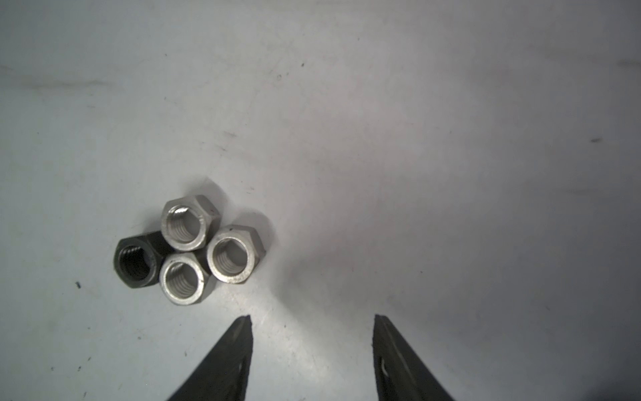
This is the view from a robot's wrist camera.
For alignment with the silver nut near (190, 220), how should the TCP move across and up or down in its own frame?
left by 2.5 in and up by 1.2 in

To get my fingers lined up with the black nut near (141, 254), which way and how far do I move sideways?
left by 3.4 in

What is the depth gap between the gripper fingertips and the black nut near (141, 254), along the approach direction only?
1.0 in

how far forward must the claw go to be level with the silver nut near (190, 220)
1.3 in

